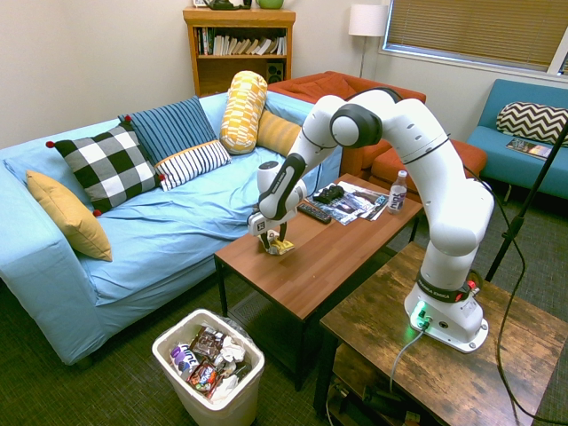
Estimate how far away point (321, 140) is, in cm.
92.3
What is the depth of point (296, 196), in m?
1.107
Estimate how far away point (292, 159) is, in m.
0.967
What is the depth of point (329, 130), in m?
0.898
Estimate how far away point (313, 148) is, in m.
0.947
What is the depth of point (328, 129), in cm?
89.7
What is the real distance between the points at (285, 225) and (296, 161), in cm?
41.9
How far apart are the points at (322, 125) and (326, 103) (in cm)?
5.4
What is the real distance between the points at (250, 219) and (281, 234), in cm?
19.0
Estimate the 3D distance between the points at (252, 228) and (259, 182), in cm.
16.9
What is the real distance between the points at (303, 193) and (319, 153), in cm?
21.0
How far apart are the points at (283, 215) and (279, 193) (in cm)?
7.7
